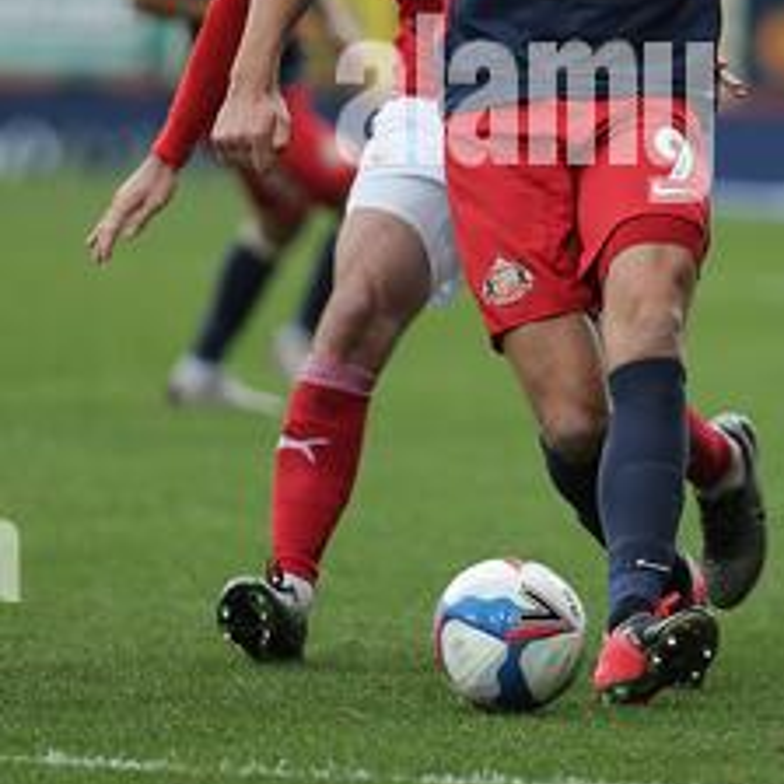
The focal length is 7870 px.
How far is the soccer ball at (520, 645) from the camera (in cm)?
1500.8
